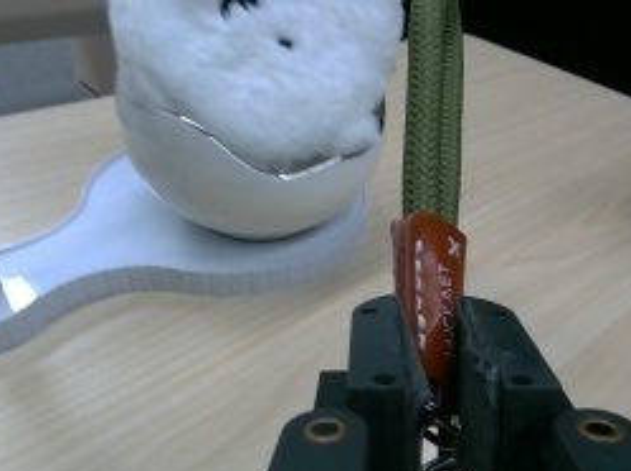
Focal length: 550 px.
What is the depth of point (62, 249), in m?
0.274
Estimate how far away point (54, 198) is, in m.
0.331
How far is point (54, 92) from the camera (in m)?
1.806
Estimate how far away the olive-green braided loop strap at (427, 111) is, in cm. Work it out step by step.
True size ≈ 1.4 cm
Edges: (407, 111), (463, 112)
Apparent size = √((463 − 407)² + (112 − 111)²) = 56 px
Depth = focal length × true size / apparent size = 550 × 1.4 / 56 = 13.8 cm
